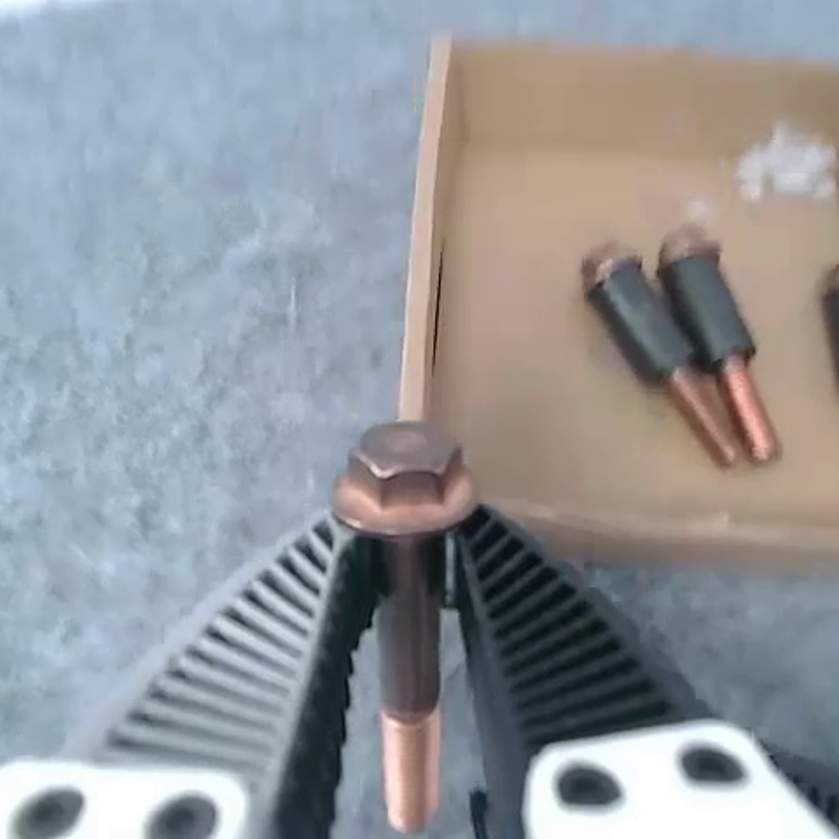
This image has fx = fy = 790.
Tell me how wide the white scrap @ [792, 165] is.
32 mm
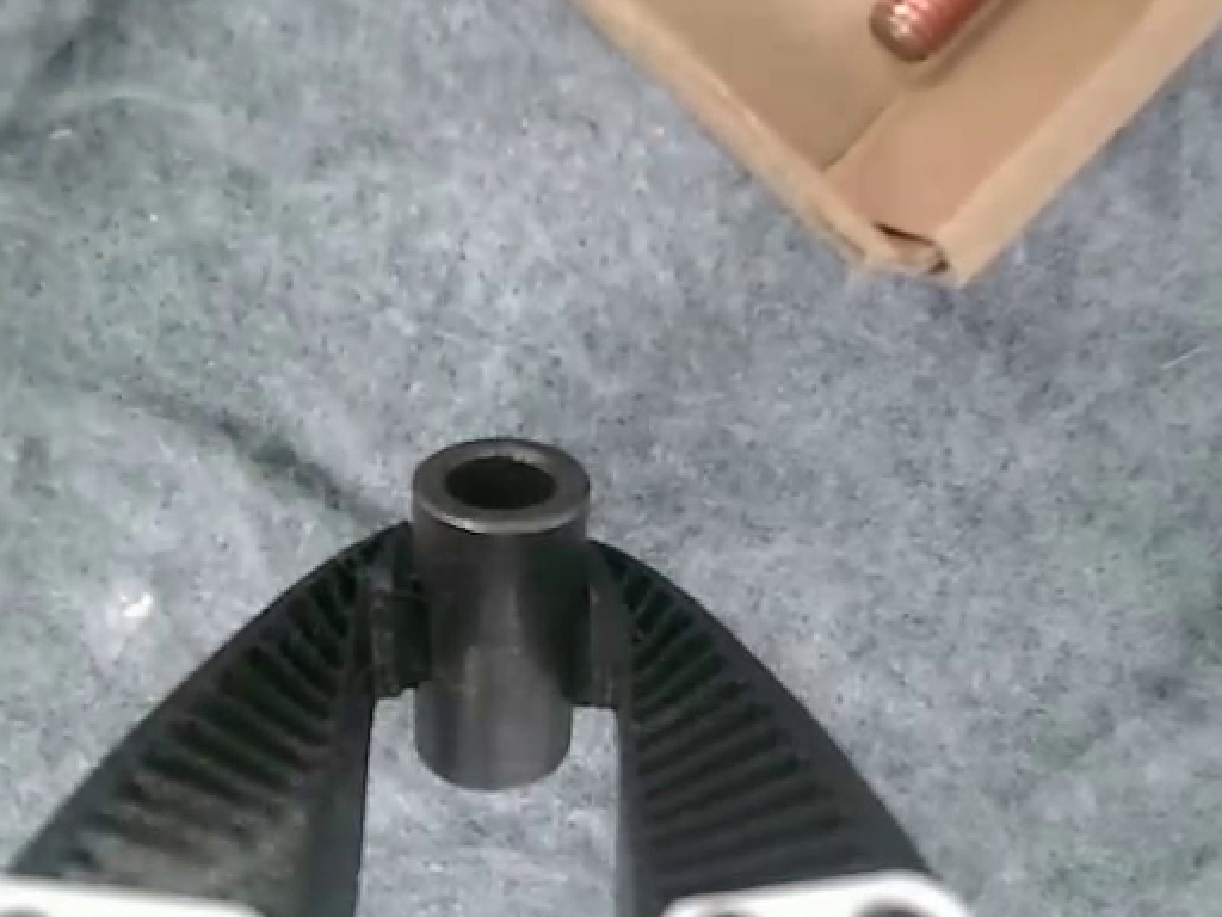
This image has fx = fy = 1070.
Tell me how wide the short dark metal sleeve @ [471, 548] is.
16 mm
